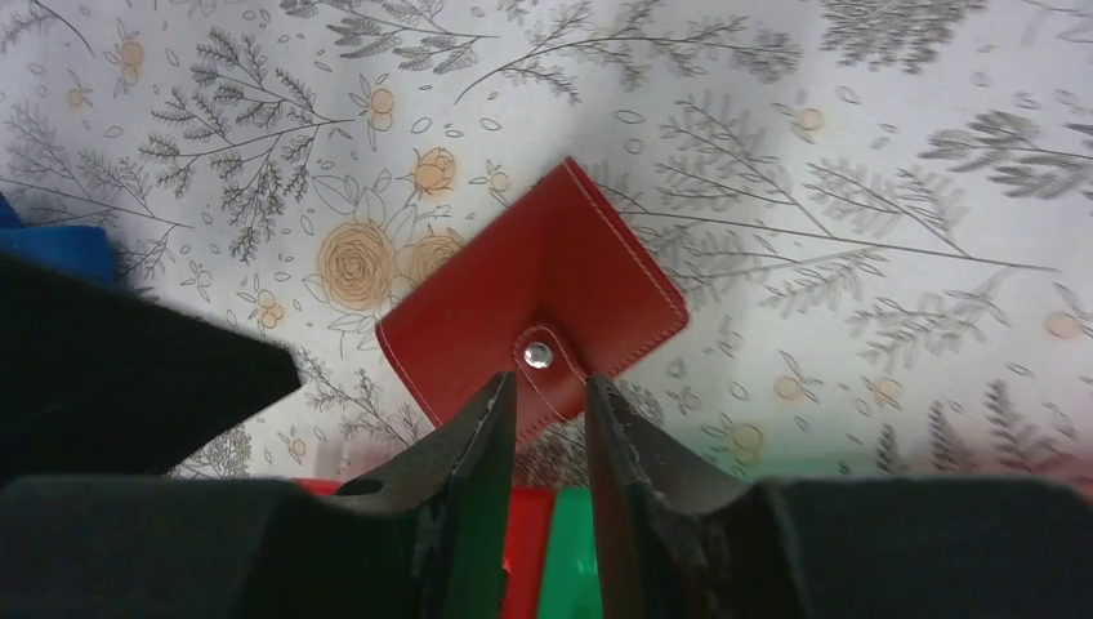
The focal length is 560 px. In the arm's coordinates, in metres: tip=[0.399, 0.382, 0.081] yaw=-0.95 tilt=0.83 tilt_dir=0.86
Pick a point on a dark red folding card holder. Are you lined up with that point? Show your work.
Dark red folding card holder: at (556, 283)
Spot straight below the gripper: (589, 355)
Gap right in the image ≈ -0.012 m
Gap up in the image ≈ 0.026 m
Image right, in the arm's axes = (cos(yaw), sin(yaw)) = (cos(-0.95), sin(-0.95)) = (0.582, -0.813)
Image up, in the arm's axes = (-sin(yaw), cos(yaw)) = (0.813, 0.582)
Move = gap right · image right + gap up · image up = -0.012 · (0.582, -0.813) + 0.026 · (0.813, 0.582) = (0.014, 0.025) m
Goal = tip + move = (0.399, 0.382) + (0.014, 0.025) = (0.413, 0.407) m
Length of the move = √(0.014² + 0.025²) = 0.029 m
Lined up (within 0.02 m)? 0.029 ≥ 0.02, so no
